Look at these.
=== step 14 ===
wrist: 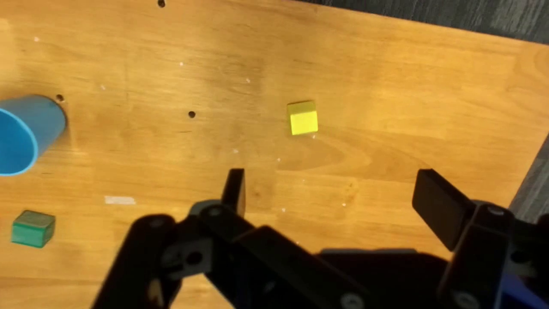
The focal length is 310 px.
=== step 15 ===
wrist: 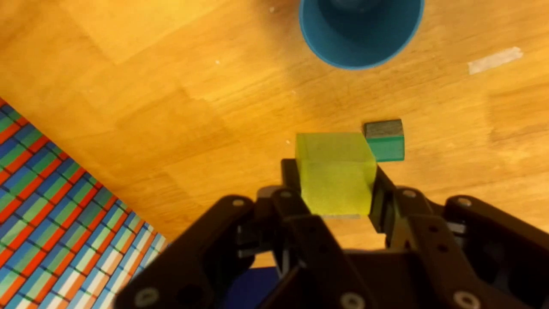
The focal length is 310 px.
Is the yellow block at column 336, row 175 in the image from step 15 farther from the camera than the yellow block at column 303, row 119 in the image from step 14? no
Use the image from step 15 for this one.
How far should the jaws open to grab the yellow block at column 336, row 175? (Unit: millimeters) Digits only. 35
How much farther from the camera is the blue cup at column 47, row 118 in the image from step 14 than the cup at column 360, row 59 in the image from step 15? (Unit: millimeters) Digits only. 119
